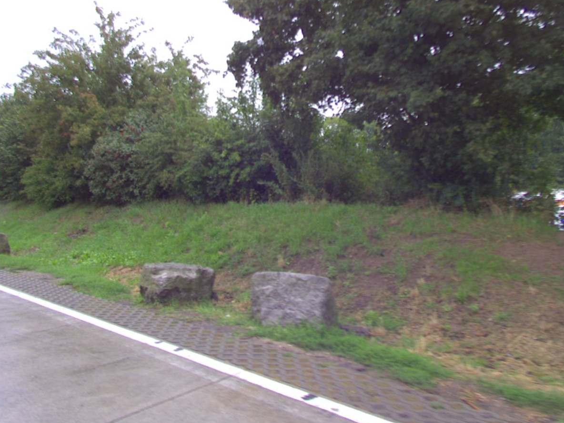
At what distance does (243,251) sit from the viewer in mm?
9558

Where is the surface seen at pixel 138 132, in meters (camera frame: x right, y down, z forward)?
(-4.74, -2.53, 15.52)

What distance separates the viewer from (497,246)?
7.24 metres

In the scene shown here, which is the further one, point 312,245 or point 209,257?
point 209,257

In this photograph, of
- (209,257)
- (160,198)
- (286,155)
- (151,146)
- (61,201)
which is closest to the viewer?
(209,257)

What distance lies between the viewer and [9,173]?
20.0m

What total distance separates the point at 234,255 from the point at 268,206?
90.5 inches

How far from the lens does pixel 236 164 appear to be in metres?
12.9

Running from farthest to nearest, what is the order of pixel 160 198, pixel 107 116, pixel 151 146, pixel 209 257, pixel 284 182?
1. pixel 107 116
2. pixel 160 198
3. pixel 151 146
4. pixel 284 182
5. pixel 209 257

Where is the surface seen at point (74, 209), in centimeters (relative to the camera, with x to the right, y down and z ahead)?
(-767, -7, 1736)

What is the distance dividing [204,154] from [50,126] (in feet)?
32.3

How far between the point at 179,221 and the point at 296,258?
15.1 ft

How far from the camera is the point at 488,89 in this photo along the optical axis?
28.3 ft

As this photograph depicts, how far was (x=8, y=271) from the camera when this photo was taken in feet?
36.5

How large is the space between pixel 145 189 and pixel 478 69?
410 inches

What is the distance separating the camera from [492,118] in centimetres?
725

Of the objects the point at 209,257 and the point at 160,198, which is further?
the point at 160,198

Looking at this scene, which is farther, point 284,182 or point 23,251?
point 23,251

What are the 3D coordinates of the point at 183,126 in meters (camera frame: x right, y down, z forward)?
(-2.80, -2.34, 13.36)

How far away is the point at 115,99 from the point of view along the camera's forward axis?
16876mm

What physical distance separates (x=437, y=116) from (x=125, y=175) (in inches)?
381

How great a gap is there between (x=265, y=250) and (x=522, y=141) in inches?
212

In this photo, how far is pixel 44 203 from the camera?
18.8 m
